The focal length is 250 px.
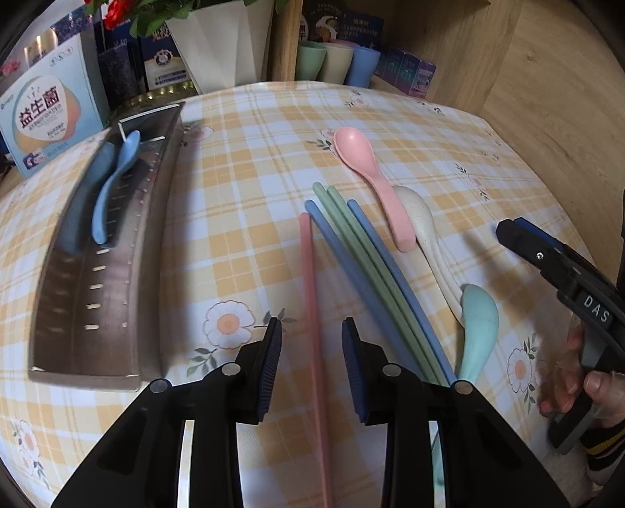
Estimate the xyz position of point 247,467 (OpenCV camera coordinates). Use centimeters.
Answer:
(-3.4, 11.1, 8.8)

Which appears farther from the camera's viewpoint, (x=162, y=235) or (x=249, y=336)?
(x=162, y=235)

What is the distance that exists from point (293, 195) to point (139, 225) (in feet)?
0.40

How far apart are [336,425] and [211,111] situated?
1.200 feet

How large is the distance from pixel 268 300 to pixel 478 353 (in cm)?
14.1

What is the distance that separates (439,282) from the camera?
0.17 metres

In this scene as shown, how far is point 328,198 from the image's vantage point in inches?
7.57

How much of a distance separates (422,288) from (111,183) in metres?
0.27

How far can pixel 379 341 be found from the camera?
13.8 centimetres

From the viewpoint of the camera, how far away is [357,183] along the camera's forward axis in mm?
216

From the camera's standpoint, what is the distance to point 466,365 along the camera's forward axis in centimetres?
12.1

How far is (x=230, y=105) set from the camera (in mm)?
284

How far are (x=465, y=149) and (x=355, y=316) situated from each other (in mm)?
356

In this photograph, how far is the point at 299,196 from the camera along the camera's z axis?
0.647 feet

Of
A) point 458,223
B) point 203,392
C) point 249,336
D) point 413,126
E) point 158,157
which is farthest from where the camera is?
point 413,126

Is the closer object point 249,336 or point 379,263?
point 249,336

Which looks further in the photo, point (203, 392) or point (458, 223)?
point (458, 223)

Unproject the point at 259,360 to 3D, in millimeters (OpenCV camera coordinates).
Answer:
(-19, 38, 81)

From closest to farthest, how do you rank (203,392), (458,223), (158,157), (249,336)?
(203,392), (249,336), (158,157), (458,223)

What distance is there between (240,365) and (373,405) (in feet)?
0.15

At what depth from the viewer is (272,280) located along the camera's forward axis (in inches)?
6.01

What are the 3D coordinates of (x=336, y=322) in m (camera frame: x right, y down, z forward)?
(0.014, 0.041, 0.142)

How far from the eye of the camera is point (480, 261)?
186 mm
